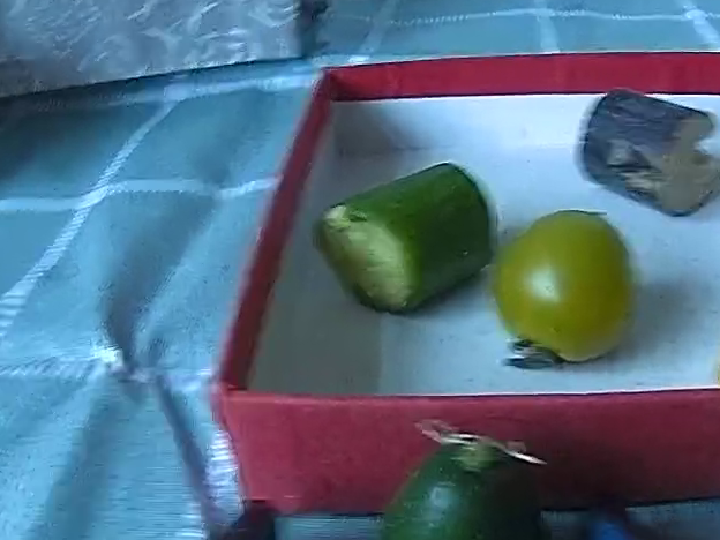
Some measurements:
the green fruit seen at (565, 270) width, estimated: 3.3 centimeters
